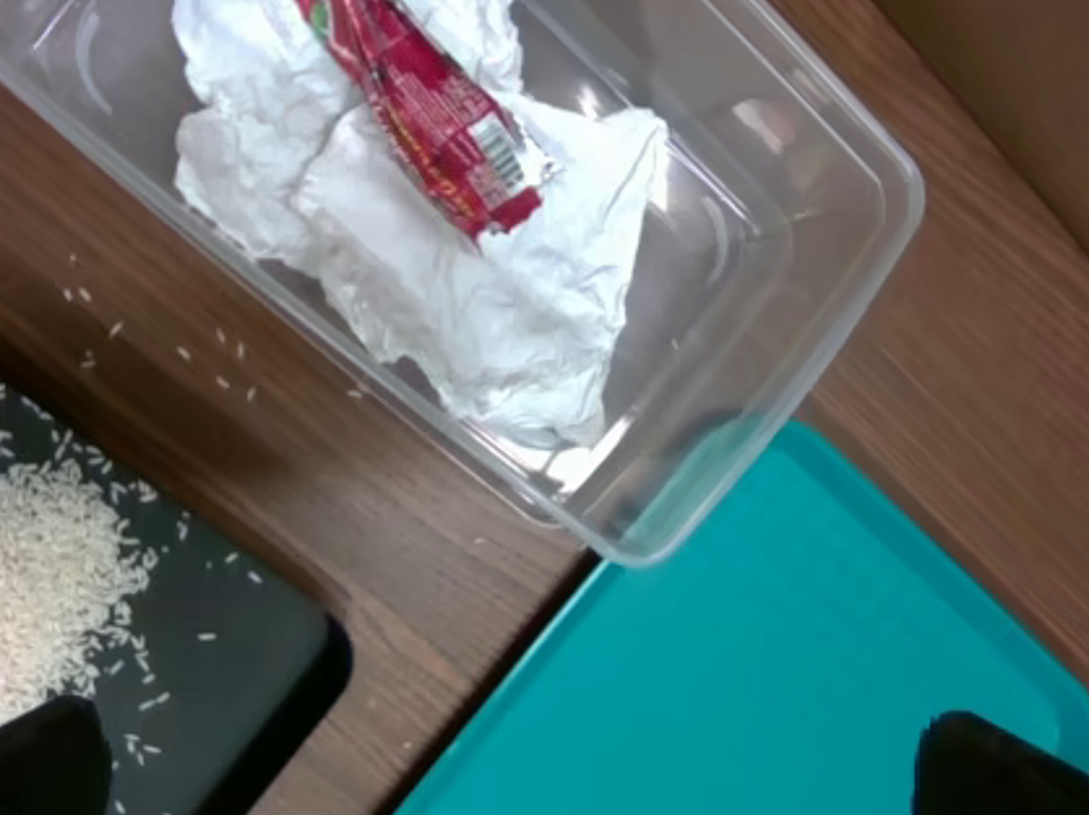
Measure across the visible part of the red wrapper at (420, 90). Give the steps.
Actual span ~ 4.0 cm
Edges: (381, 126), (453, 61)
Apparent span = sqrt((453 - 381)**2 + (126 - 61)**2) = 97 px
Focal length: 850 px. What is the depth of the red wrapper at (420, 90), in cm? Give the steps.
Distance from the camera = focal length * actual span / apparent span = 850 * 4.0 / 97 = 35.1 cm
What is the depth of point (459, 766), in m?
0.398
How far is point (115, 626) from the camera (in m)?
0.358
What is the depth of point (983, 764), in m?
0.083
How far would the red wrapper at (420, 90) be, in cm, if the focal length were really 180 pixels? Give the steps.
Distance from the camera = focal length * actual span / apparent span = 180 * 4.0 / 97 = 7.4 cm
